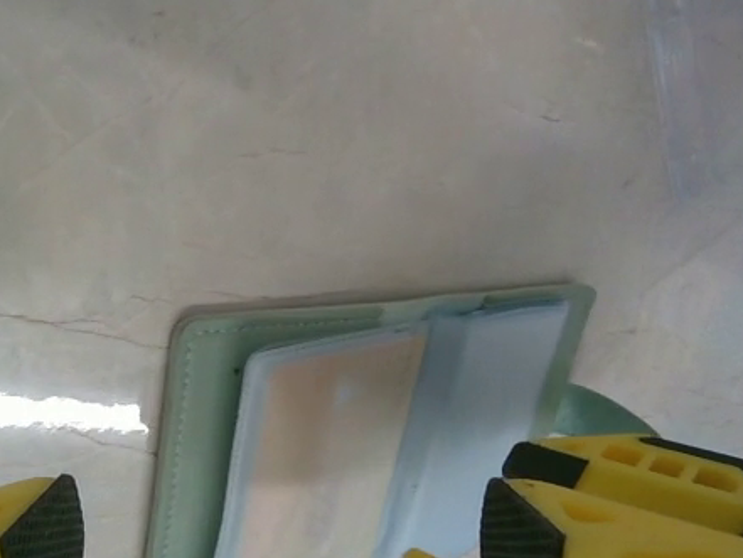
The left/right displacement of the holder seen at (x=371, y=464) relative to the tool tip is 1 inch right.
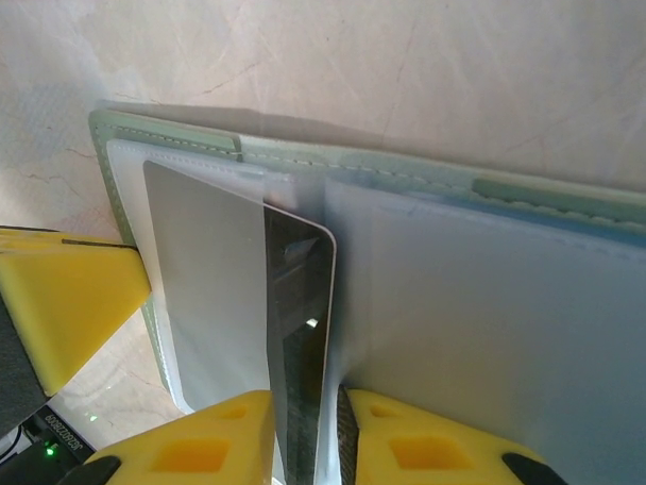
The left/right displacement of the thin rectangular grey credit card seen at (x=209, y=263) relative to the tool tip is 1 inch left.
